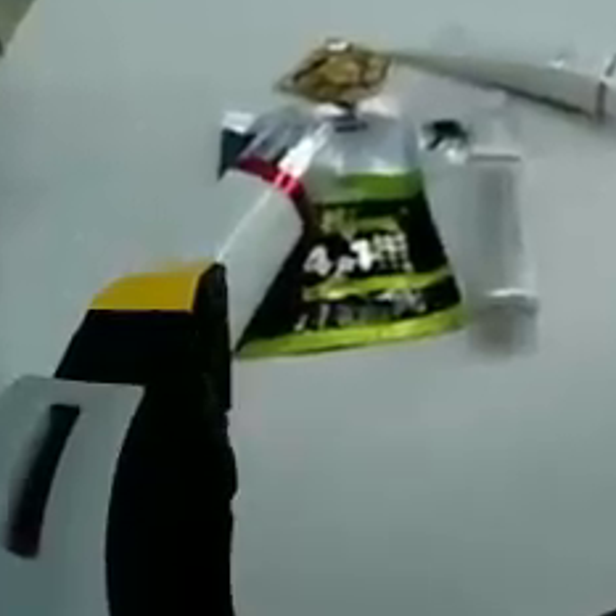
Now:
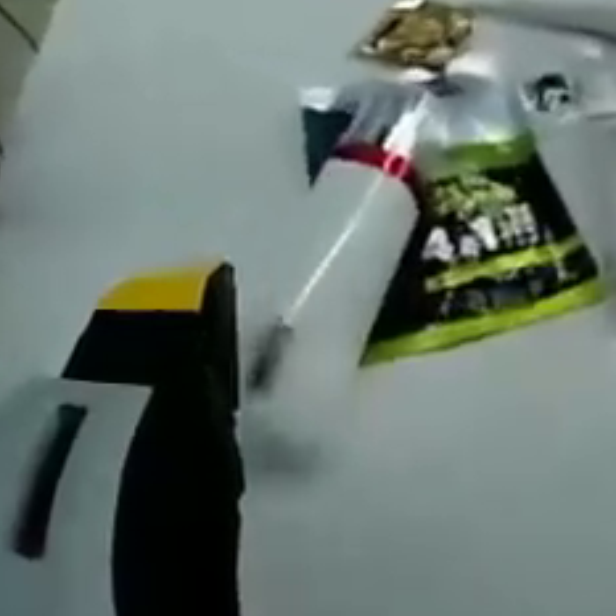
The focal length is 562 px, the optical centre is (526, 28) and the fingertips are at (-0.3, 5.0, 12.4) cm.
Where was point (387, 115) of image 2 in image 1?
[287, 139]
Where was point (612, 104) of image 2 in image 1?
[496, 148]
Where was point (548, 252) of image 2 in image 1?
[417, 278]
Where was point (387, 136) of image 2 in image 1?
[283, 157]
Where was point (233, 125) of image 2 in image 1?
[167, 142]
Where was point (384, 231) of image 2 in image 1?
[267, 242]
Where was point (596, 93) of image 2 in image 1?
[485, 139]
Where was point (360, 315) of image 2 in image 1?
[238, 315]
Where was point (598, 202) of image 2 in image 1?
[469, 237]
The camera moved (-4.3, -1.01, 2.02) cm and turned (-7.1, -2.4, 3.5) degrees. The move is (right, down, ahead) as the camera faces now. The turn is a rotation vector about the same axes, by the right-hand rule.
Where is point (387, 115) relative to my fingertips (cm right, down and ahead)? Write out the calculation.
In image 1: (287, 139)
Lens distortion: too large to triangulate
Estimated depth ~ 25.3 cm
Right of the camera ~ -6.5 cm
Down from the camera ~ 4.0 cm
Offset = (right, down, depth) - fingertips = (-6.5, 4.0, 25.3) - (-0.3, 5.0, 12.4) = (-6.2, -1.0, 12.9) cm
Would closing now pinch that exact spot? no
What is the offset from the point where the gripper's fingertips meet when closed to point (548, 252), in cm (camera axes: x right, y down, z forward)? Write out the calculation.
In image 1: (417, 278)
Lens distortion: too large to triangulate
Estimated depth ~ 23.2 cm
Right of the camera ~ 0.9 cm
Down from the camera ~ 9.8 cm
Offset = (right, down, depth) - fingertips = (0.9, 9.8, 23.2) - (-0.3, 5.0, 12.4) = (1.2, 4.8, 10.8) cm
Would closing now pinch that exact spot? no
